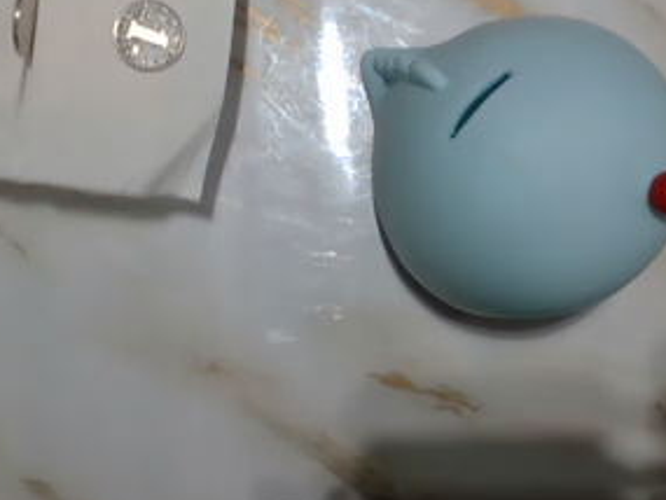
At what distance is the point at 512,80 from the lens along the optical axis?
0.323m

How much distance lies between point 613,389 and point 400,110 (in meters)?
0.154

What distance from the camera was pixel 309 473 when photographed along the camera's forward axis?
0.428 meters

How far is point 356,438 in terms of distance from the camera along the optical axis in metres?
0.428

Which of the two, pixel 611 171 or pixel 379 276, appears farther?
pixel 379 276

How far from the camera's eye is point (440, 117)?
1.084ft

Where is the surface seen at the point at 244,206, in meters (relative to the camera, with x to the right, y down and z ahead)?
(-0.036, -0.017, 0.427)

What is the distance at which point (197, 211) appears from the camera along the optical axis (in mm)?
427

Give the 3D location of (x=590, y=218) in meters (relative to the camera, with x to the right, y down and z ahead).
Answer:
(0.078, -0.010, 0.318)

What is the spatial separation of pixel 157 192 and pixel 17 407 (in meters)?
0.115

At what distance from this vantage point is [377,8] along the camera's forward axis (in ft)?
1.394

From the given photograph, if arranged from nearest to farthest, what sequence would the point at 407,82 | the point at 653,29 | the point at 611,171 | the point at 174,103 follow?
1. the point at 611,171
2. the point at 407,82
3. the point at 174,103
4. the point at 653,29

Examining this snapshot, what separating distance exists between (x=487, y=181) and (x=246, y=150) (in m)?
0.135

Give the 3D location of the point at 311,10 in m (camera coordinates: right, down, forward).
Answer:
(-0.008, -0.096, 0.425)

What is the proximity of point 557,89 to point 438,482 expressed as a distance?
0.181 metres

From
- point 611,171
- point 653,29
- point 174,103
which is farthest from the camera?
point 653,29

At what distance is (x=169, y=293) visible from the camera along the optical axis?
42.8 cm

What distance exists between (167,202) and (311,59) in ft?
0.269

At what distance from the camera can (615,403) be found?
0.425 m

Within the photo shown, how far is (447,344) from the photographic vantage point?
1.398 ft

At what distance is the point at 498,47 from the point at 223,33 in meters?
0.105

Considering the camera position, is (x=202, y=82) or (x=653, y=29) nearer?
(x=202, y=82)

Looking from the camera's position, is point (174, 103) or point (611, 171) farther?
point (174, 103)
